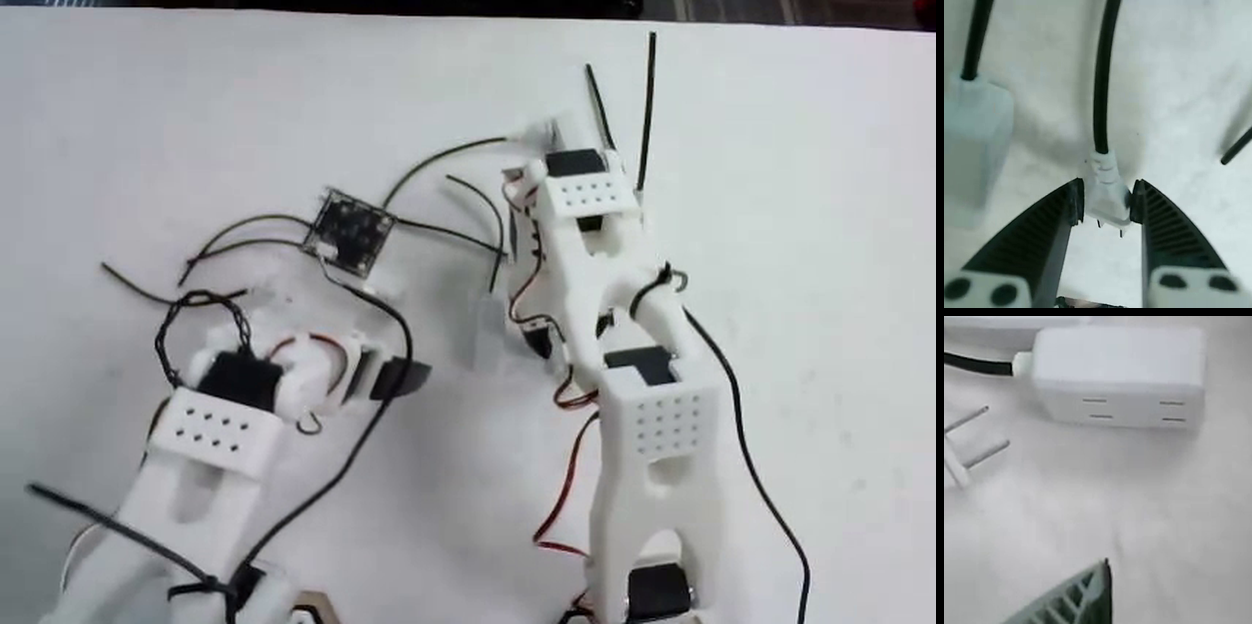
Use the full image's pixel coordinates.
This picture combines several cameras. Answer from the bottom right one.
Query: Could you estimate how far the outlet block at pixel x=1116, y=374 is from the camera (m)? Tell me briefly.
Result: Roughly 0.154 m.
Query: The outlet block at pixel x=1116, y=374 — real length (m)? Answer in a sentence.
Result: It comes to about 0.046 m.
